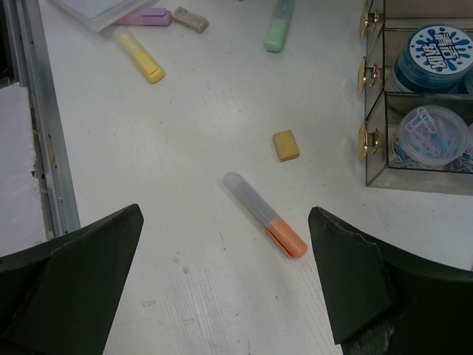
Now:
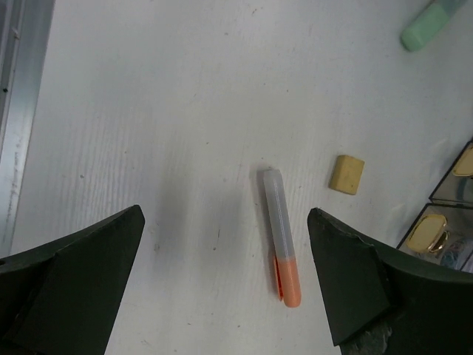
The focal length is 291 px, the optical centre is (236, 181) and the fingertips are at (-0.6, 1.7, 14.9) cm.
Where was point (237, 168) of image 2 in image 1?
[210, 189]
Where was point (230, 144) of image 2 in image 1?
[197, 177]
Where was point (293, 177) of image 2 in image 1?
[250, 170]
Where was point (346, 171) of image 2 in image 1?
[280, 143]
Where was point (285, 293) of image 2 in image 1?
[290, 250]
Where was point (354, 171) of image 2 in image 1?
[286, 139]
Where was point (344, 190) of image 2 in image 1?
[288, 156]
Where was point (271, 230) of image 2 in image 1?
[254, 213]
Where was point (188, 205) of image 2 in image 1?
[192, 230]
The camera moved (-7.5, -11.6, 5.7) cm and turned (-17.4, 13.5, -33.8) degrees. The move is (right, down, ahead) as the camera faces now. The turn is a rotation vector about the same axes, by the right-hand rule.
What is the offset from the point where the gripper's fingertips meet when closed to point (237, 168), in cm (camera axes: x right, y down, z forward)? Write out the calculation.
In image 1: (210, 189)
Lens distortion: small
Corrected for the turn = (210, 189) rotated by (17.4, -13.5, 33.8) degrees = (166, 63)
Shift in y = 63 − 168 = -105 px
Pixels from centre = 63 − 181 = -118 px
Depth = (focal length × move down − pixels from centre × move ahead) / shift = (291 × (-11.6) − (-118) × 5.7) / (-105) = (-3375.6 − (-672.6)) / (-105) = -2703 / (-105) = 25.7 cm
Right of the camera = (x − centre x) × depth / focal length = (237 − 236) × 25.7 / 291 = 0.1 cm
Down from the camera = (y − centre y) × depth / focal length = (168 − 181) × 25.7 / 291 = -1.1 cm
From the fingertips = (right, down, depth) − fingertips = (0.1, -1.1, 25.7) − (-0.6, 1.7, 14.9) = (0.7, -2.8, 10.8) cm
Would closing now pinch that exact spot? no
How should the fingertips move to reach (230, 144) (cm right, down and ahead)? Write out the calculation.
In image 1: (197, 177)
Lens distortion: small
Corrected for the turn = (197, 177) rotated by (17.4, -13.5, 33.8) degrees = (160, 41)
Shift in y = 41 − 144 = -103 px
Pixels from centre = 41 − 181 = -140 px
Depth = (focal length × move down − pixels from centre × move ahead) / shift = (291 × (-11.6) − (-140) × 5.7) / (-103) = (-3375.6 − (-798)) / (-103) = -2577.6 / (-103) = 25.0 cm
Right of the camera = (x − centre x) × depth / focal length = (230 − 236) × 25.0 / 291 = -0.5 cm
Down from the camera = (y − centre y) × depth / focal length = (144 − 181) × 25.0 / 291 = -3.2 cm
From the fingertips = (right, down, depth) − fingertips = (-0.5, -3.2, 25.0) − (-0.6, 1.7, 14.9) = (0.1, -4.9, 10.1) cm
Would closing now pinch that exact spot? no
